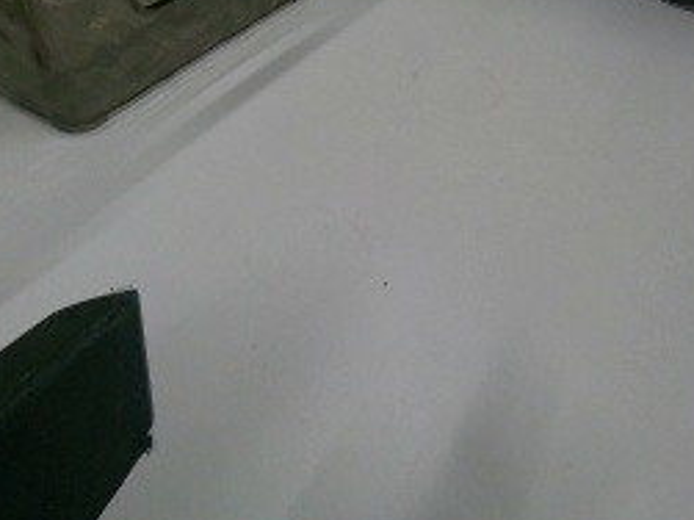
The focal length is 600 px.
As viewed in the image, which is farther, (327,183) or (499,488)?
(327,183)

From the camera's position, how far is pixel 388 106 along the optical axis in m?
0.246

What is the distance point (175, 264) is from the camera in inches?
7.20

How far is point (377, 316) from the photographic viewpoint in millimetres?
176

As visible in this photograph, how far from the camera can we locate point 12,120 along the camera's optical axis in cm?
22.0

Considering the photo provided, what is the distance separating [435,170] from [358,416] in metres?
0.105

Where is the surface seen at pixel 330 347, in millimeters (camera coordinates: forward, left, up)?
(168, 4, -24)

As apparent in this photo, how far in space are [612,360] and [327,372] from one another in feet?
0.277

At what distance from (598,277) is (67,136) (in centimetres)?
19.0

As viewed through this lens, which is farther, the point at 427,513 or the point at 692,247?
the point at 692,247

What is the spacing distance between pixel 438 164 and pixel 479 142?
0.078ft

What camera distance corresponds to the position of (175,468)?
142mm

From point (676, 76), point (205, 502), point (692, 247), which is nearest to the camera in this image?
point (205, 502)

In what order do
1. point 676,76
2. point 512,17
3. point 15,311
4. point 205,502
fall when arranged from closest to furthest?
1. point 205,502
2. point 15,311
3. point 676,76
4. point 512,17

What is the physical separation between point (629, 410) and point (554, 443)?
0.026m

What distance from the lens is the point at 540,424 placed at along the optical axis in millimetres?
157

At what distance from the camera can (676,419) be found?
16.1 cm

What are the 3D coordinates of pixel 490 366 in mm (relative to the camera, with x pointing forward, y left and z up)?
(168, -41, -30)

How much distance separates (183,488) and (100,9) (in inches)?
5.98

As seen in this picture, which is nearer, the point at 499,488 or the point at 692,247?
the point at 499,488

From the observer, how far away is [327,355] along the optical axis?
166 millimetres

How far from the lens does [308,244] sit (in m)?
0.193

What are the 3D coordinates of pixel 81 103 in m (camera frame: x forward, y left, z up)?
(0.211, 0.091, 0.053)
